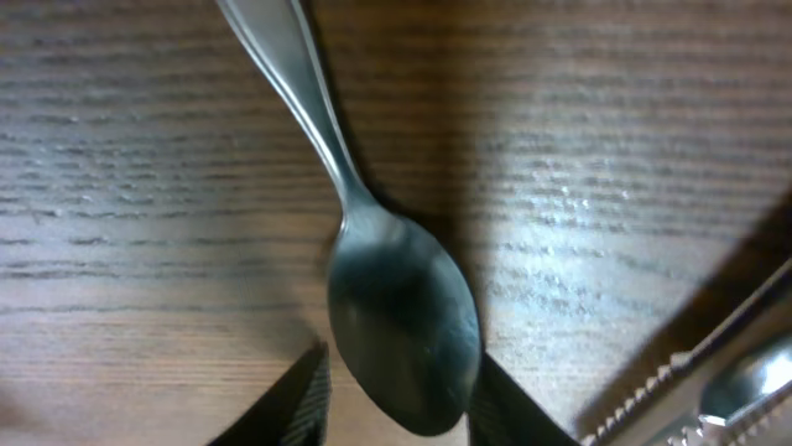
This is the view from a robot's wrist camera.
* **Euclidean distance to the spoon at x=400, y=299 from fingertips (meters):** 0.029
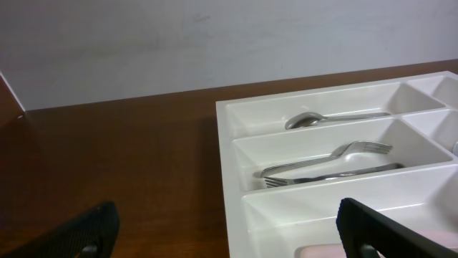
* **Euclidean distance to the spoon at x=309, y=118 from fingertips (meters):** 0.364
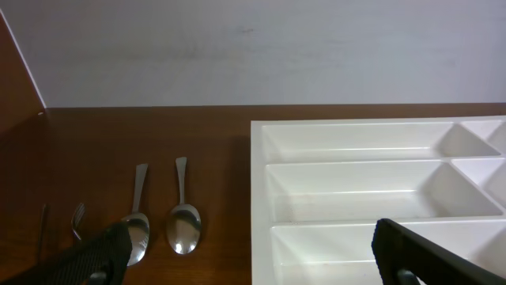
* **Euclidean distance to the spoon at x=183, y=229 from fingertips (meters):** 0.224
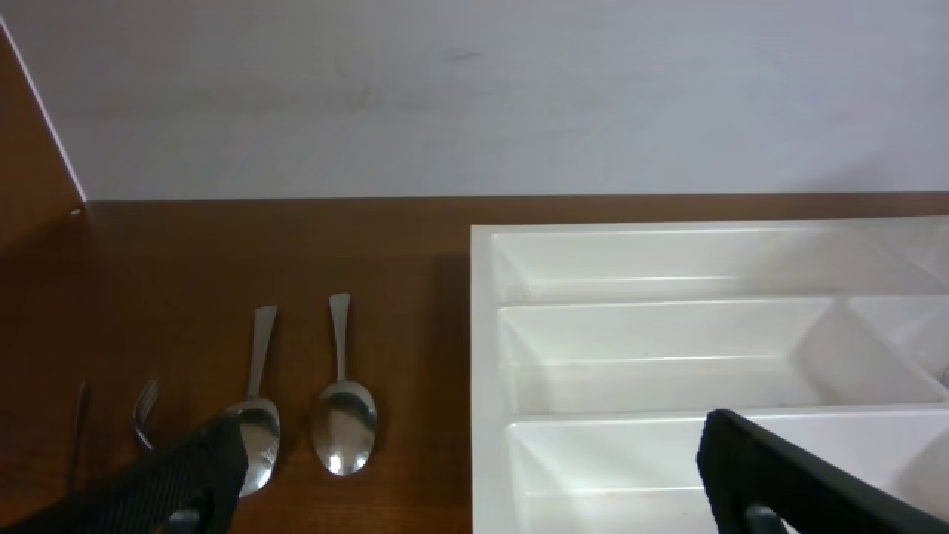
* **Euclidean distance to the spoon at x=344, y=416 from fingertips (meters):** 0.227
